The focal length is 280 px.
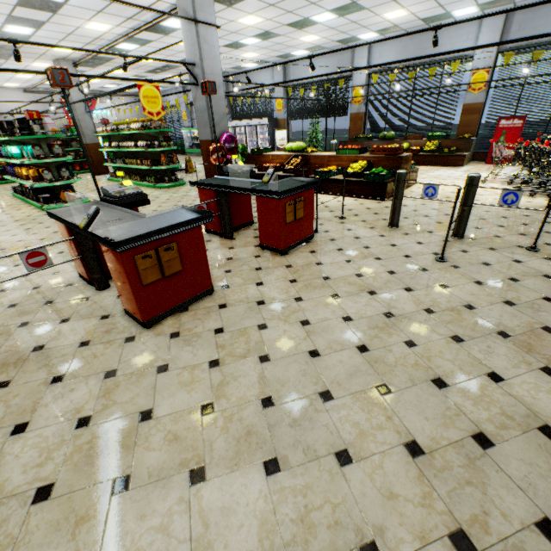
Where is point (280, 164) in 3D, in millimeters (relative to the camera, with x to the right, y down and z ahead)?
(165, -3882, 9594)

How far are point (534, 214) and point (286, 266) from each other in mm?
5265

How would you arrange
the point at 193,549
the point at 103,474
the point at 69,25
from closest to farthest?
the point at 193,549, the point at 103,474, the point at 69,25

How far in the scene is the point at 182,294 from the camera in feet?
10.1

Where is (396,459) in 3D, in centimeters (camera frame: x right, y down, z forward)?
(73, 111, 166)

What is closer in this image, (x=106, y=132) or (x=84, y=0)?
(x=84, y=0)

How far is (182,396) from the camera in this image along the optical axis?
6.99ft

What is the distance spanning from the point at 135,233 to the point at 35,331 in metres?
1.59

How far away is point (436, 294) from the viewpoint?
125 inches

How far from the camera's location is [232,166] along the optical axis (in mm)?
5277

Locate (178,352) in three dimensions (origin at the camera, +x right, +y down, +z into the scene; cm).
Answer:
(-90, 72, 256)

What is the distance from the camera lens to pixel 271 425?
1885 millimetres

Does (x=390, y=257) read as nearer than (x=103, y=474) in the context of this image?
No

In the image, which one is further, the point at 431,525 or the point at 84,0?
the point at 84,0

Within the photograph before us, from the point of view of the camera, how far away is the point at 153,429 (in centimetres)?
191

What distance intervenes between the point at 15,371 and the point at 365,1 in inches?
474

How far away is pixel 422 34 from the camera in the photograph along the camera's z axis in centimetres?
1162

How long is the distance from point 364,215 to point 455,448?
4962 millimetres

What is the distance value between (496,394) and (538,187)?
7.56 metres

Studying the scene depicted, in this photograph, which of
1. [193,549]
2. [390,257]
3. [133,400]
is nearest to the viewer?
[193,549]

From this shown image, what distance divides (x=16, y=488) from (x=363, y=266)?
151 inches

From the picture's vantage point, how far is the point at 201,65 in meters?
7.19

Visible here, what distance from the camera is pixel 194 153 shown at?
74.6ft
